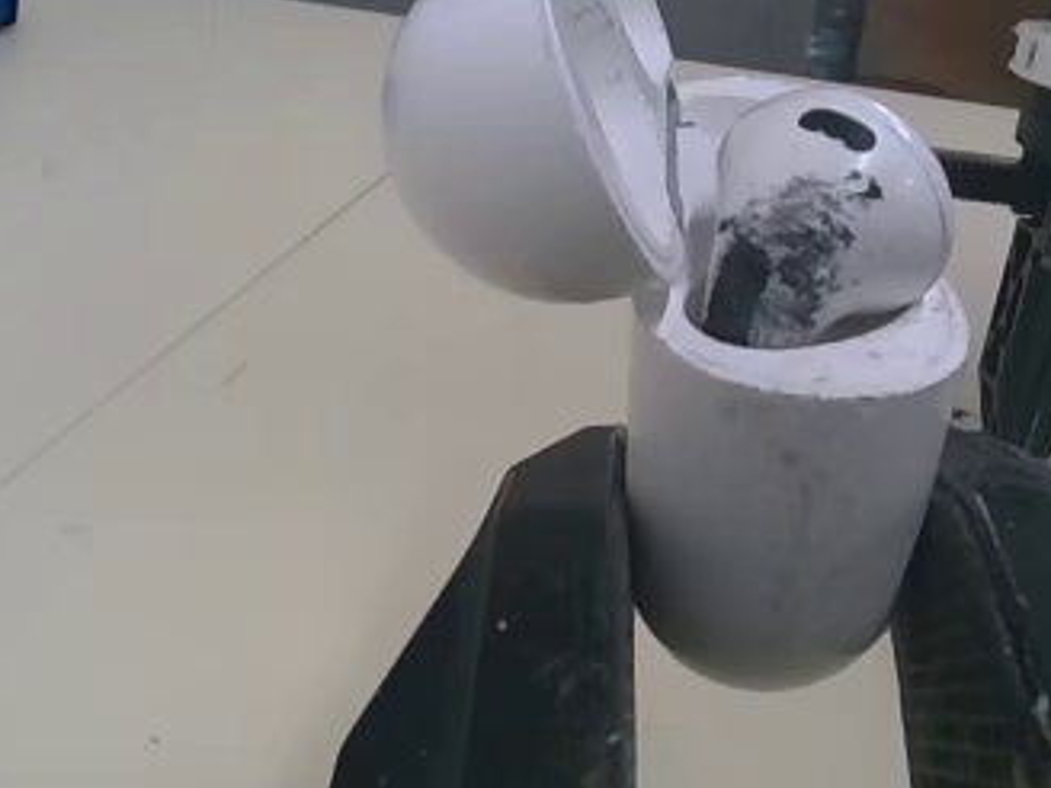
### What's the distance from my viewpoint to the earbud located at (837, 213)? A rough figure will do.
It's 7 centimeters away.

